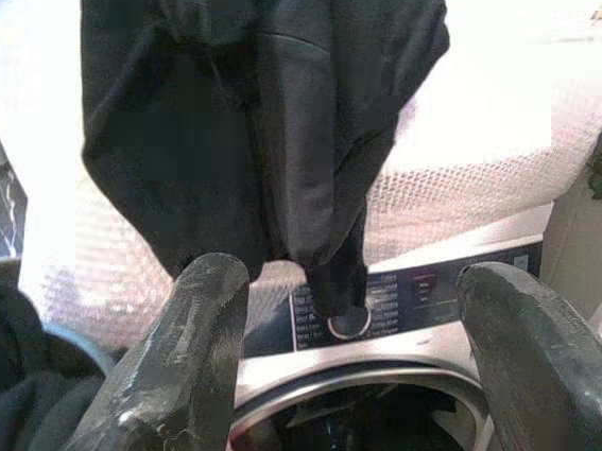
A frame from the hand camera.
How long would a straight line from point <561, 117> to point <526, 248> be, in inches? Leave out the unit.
7.5
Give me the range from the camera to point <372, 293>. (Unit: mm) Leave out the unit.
482
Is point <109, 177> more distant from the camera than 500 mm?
No
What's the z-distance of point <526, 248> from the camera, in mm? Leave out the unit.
525
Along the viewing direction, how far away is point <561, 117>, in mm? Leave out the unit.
393
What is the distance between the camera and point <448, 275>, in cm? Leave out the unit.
50.1
